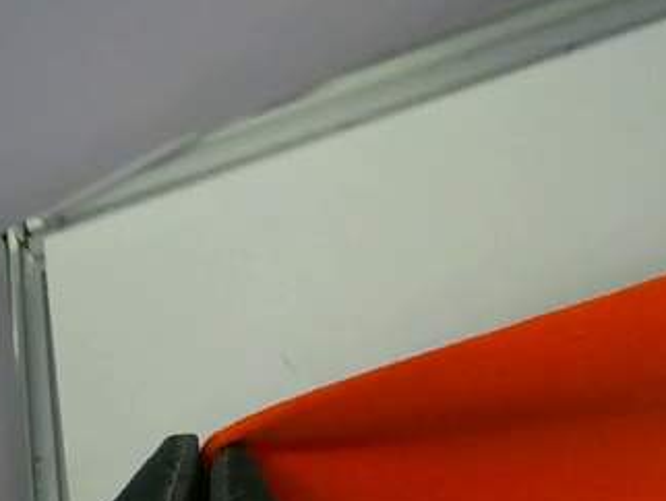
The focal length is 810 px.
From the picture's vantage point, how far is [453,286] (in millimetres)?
614

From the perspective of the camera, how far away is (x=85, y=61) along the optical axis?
618mm

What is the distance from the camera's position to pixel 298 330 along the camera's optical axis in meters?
0.62

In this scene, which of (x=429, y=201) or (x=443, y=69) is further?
(x=443, y=69)

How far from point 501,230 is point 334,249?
0.13 metres

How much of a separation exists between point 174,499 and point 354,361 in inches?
19.82

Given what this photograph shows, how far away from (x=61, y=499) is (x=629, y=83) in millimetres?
545

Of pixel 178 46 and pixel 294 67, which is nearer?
pixel 178 46

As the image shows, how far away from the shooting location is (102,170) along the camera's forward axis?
72.9 cm

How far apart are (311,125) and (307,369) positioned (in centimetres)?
22.5

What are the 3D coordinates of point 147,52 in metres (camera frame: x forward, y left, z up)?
(0.632, 0.143, 0.150)

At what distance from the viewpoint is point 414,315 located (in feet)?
2.00

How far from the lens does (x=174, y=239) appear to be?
692mm

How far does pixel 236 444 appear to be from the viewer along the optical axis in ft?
0.43

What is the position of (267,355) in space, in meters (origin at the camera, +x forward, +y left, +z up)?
(0.619, 0.051, -0.081)

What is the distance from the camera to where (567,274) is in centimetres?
60.1

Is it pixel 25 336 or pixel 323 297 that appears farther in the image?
pixel 25 336

